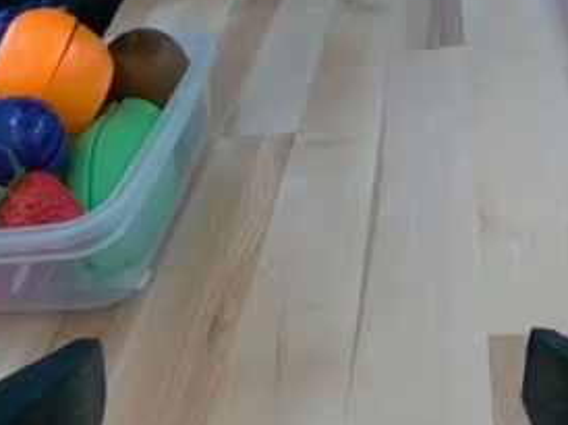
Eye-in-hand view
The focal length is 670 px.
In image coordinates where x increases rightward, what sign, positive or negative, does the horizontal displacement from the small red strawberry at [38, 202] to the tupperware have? positive
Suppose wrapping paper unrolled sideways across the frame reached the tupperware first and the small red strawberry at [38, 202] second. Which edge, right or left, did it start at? right
